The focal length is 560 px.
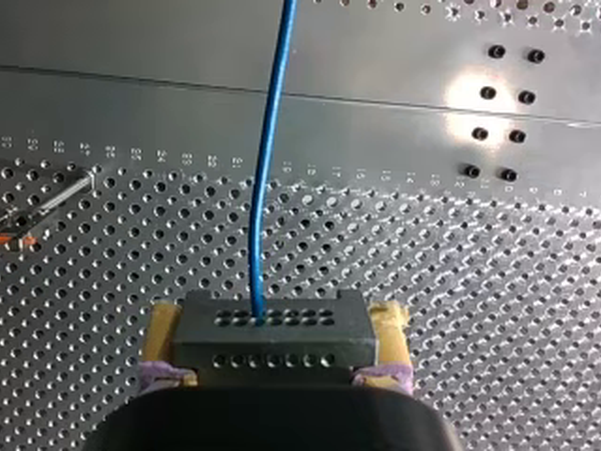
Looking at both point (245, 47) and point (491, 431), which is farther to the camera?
point (491, 431)

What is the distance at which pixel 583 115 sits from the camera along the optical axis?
0.46 metres

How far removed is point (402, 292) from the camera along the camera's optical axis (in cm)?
49.3

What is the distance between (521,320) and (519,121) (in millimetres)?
173

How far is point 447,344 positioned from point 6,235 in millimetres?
373

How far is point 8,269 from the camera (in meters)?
0.46

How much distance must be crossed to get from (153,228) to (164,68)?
0.13 m

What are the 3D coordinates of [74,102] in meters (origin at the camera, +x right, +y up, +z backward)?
(-0.174, 0.095, -0.430)

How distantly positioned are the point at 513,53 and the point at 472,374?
0.28 metres

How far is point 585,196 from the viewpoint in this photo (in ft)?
1.57

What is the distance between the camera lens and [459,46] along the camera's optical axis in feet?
1.44

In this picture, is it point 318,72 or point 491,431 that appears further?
point 491,431

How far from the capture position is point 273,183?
1.521 feet

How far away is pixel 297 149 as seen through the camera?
0.45 m

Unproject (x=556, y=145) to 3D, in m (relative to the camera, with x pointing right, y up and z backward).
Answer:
(0.202, 0.063, -0.464)

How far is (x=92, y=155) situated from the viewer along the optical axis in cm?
44.2
